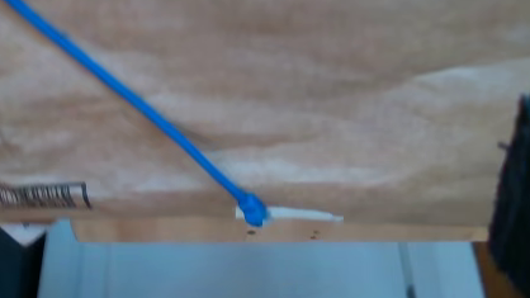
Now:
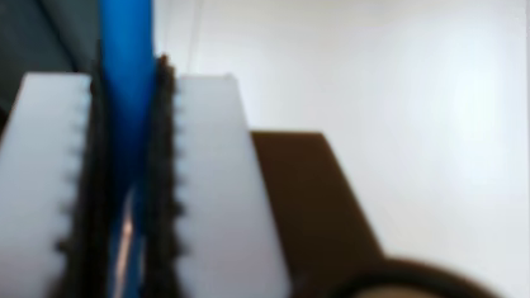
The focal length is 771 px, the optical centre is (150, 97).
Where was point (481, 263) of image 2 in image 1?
out of view
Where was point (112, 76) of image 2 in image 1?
moved
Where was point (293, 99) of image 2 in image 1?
out of view
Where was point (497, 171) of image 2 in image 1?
out of view
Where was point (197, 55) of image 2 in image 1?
out of view
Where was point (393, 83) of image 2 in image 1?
out of view
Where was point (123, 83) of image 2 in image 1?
out of view
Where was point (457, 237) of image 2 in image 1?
out of view
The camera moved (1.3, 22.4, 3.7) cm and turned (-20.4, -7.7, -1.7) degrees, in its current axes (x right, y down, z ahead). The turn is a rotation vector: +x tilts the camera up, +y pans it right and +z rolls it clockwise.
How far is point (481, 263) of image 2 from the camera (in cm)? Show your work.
In image 1: out of view, so can't triangulate
Depth by eye ≈ 159.8 cm
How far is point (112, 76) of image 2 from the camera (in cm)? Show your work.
In image 1: it moved, so can't triangulate
Depth by eye ≈ 10.9 cm
